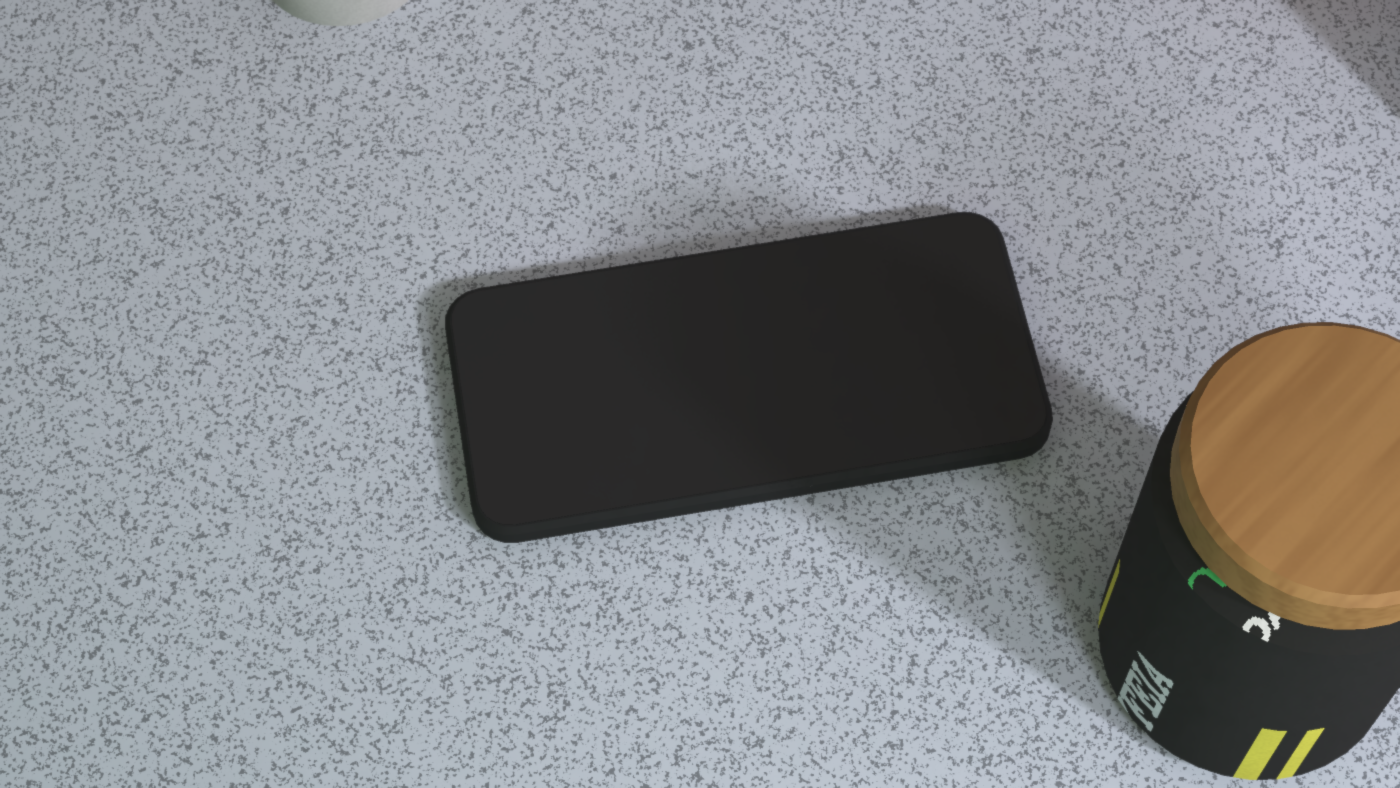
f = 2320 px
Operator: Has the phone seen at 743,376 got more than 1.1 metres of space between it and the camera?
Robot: No.
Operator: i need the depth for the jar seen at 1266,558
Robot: The distance from the camera to the jar seen at 1266,558 is 0.458 metres.
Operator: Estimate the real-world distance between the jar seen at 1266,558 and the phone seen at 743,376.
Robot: Between the jar seen at 1266,558 and the phone seen at 743,376, the distance is 0.169 metres.
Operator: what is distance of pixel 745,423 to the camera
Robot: Along the camera's viewing axis, pixel 745,423 is 0.582 metres out.
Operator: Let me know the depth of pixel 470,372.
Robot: From the viewpoint of this photo, pixel 470,372 is 0.589 metres away.
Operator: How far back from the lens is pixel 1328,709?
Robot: From the viewpoint of this photo, pixel 1328,709 is 0.499 metres away.
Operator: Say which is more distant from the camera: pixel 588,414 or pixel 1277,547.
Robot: Between pixel 588,414 and pixel 1277,547, the object deeper in the scene is pixel 588,414.
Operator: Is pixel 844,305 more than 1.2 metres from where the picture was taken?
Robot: No.
